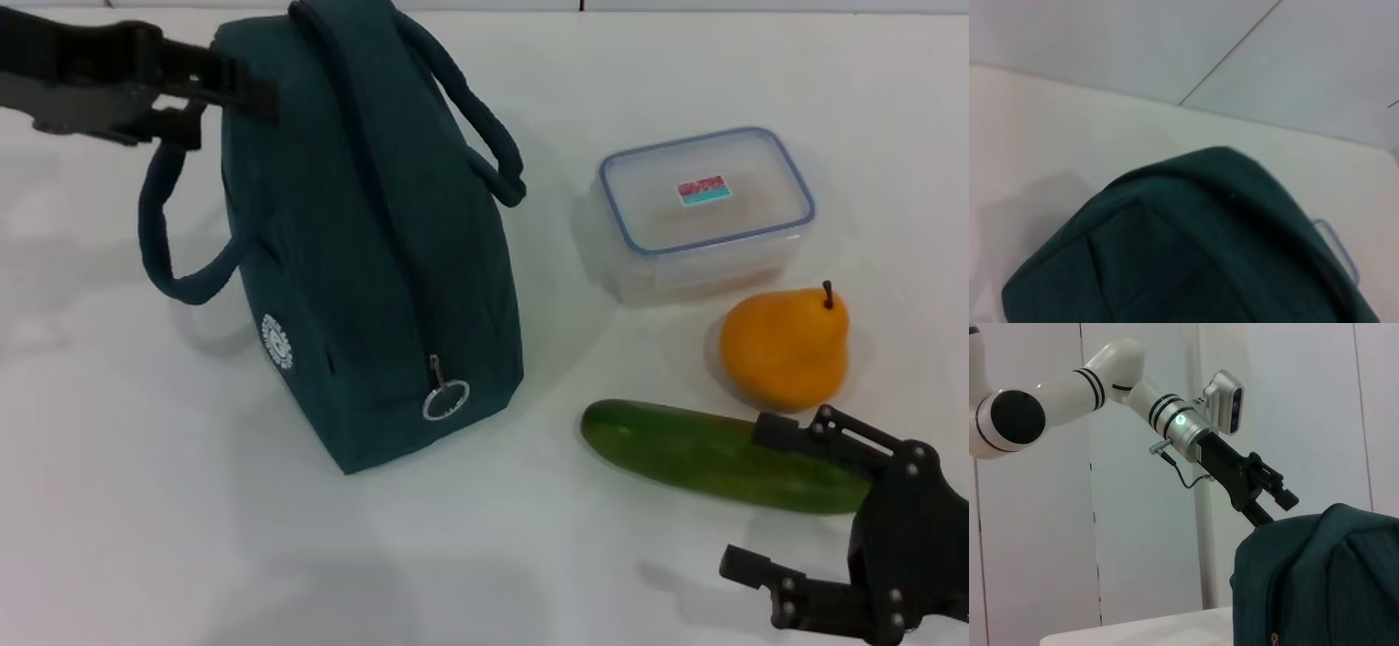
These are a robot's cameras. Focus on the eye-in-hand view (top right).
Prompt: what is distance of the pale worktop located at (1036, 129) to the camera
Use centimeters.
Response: about 39.3 cm

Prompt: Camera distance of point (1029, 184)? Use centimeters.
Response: about 36.2 cm

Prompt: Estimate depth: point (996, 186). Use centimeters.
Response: about 34.3 cm

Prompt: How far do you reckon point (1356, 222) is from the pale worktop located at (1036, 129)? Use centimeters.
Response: about 52.3 cm

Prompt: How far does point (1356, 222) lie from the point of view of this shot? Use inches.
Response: about 26.4 in

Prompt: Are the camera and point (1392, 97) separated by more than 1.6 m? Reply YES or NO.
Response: NO

